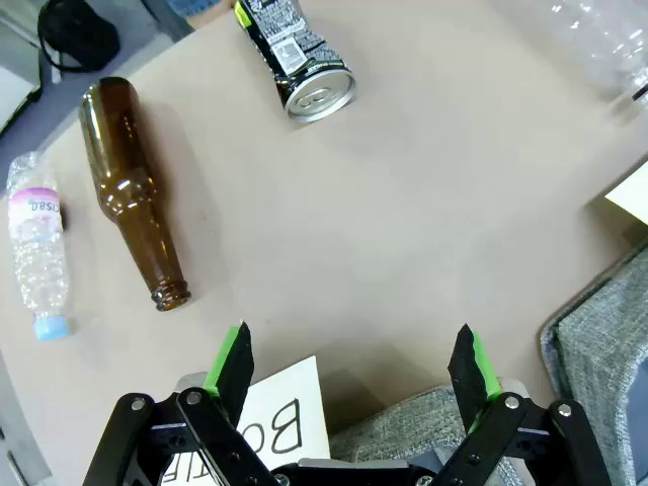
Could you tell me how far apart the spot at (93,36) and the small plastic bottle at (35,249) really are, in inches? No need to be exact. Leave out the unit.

48

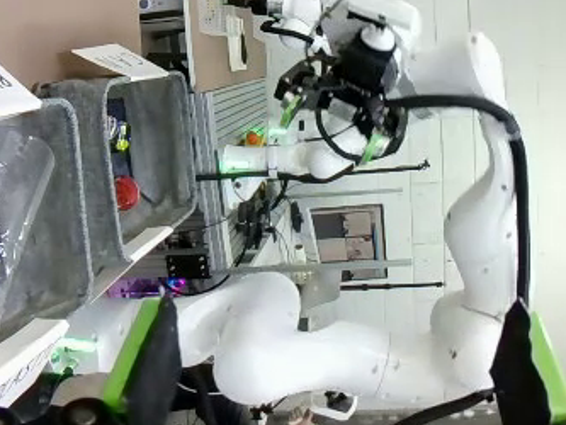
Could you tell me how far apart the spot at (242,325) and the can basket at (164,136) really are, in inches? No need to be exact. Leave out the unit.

12

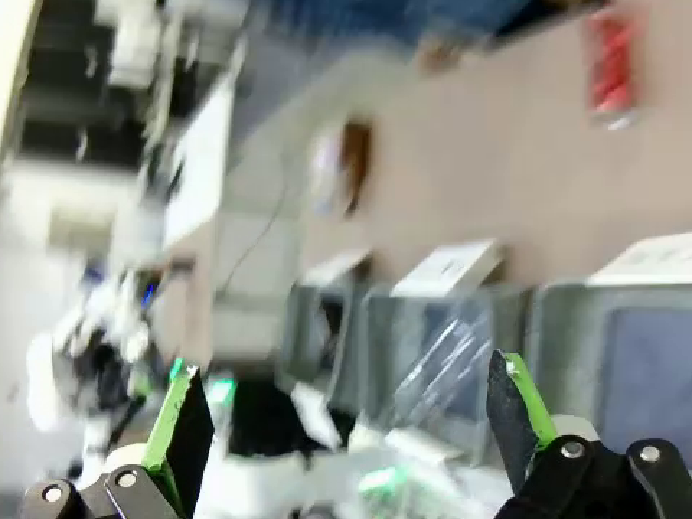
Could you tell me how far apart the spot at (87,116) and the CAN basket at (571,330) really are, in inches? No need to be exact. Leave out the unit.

247

